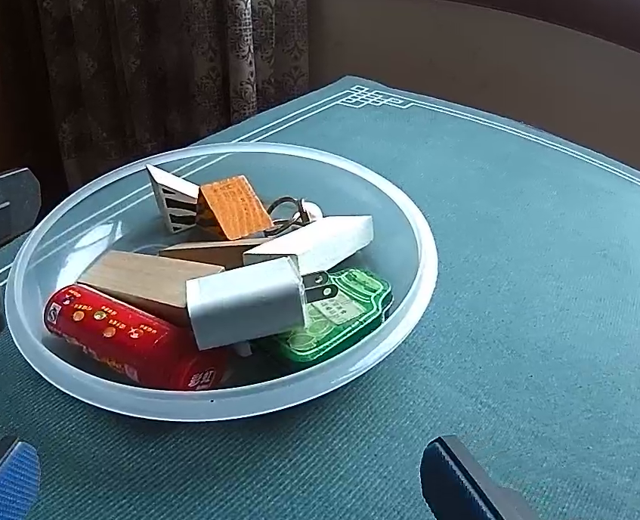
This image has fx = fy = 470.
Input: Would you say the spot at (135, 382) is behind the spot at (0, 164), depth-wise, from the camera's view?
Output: no
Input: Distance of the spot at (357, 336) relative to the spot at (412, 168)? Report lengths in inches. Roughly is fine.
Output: 9
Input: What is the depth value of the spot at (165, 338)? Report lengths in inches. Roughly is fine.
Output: 7
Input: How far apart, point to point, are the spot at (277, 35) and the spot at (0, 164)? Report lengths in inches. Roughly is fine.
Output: 30
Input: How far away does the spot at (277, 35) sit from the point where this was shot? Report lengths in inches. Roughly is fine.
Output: 32
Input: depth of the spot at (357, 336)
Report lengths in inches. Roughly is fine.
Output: 7
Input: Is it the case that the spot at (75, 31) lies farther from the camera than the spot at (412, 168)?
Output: yes
